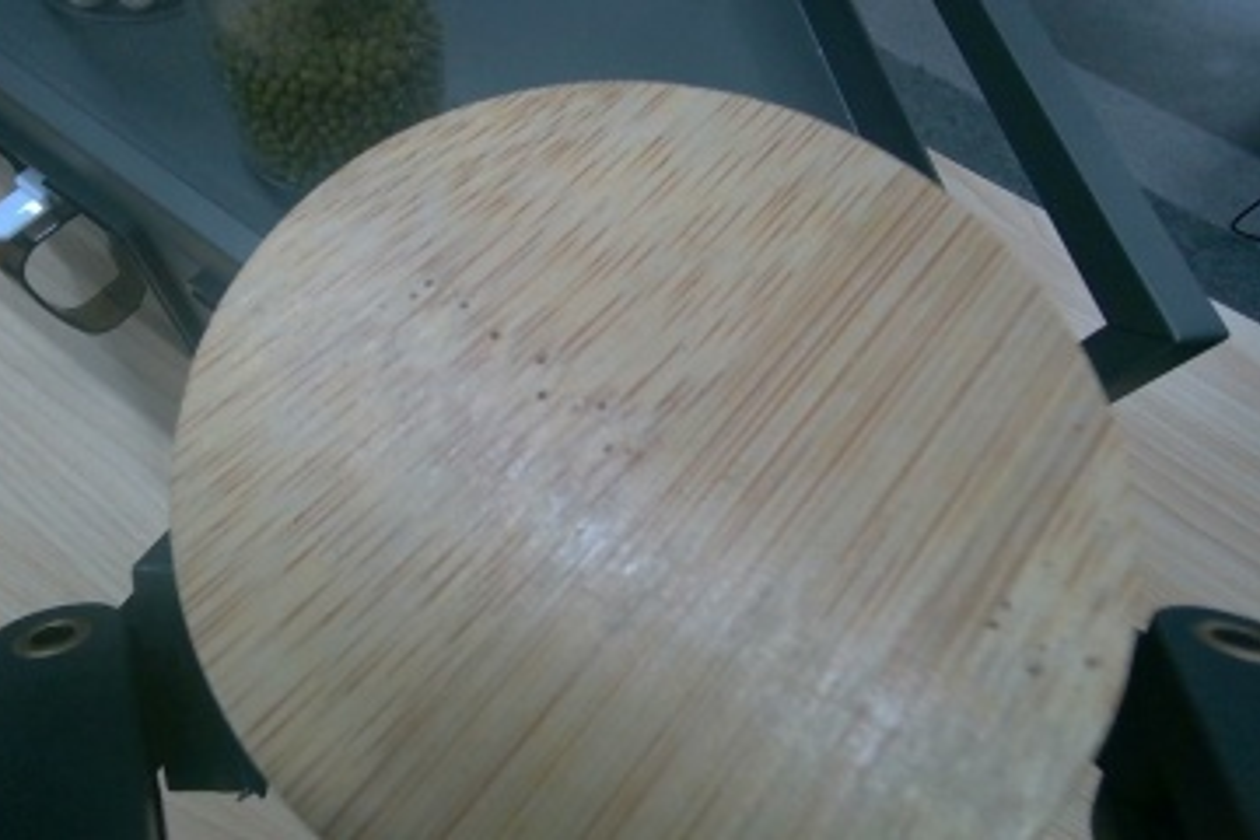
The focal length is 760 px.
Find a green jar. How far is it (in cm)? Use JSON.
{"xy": [327, 61], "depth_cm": 16.9}
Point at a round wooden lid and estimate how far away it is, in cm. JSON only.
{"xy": [649, 484], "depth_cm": 6.4}
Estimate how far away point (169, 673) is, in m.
0.08
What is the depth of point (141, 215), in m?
0.20
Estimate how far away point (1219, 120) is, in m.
1.43
